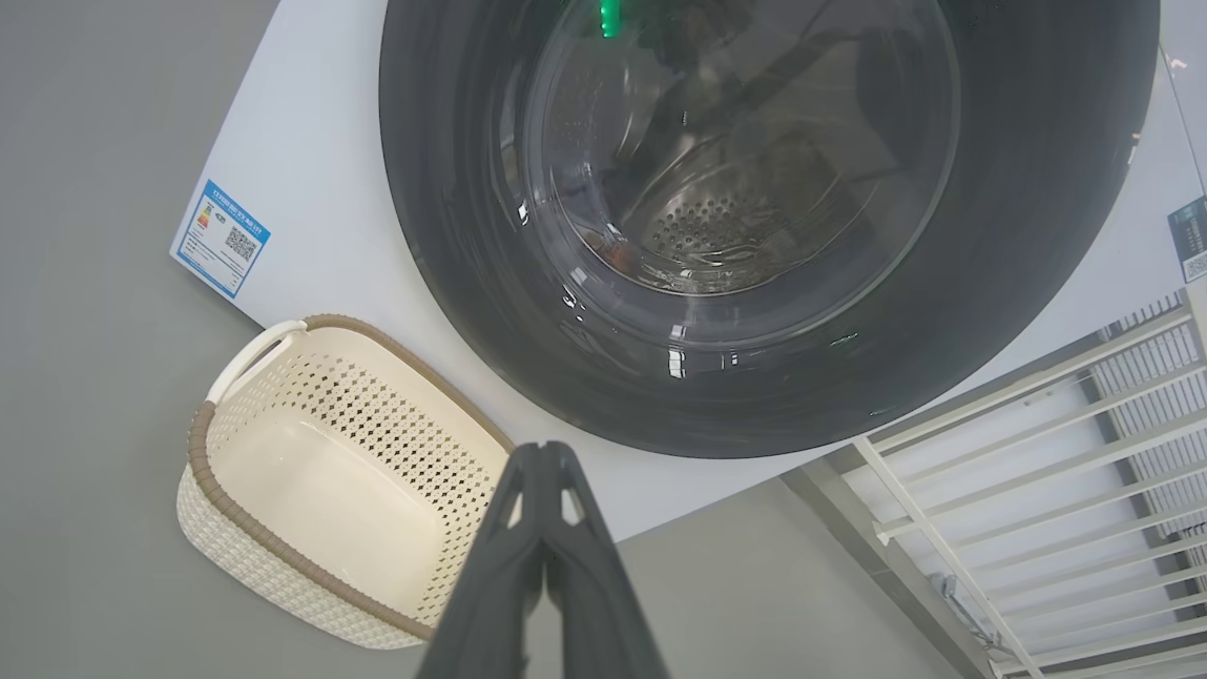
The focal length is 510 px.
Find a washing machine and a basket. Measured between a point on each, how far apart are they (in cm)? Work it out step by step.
Washing machine: pixel (722, 221), depth ≈ 39.4 cm
Basket: pixel (349, 455), depth ≈ 54.0 cm
Gap in the image plane ≈ 40.4 cm
Depth gap = 54.0 − 39.4 = 14.6 cm
Straight-line distance = √(gap in the image plane² + depth gap²) = √(40.4² + 14.6²) = 43.0 cm
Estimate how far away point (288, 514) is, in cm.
46.4
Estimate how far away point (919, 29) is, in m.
0.284
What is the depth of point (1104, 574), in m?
1.256
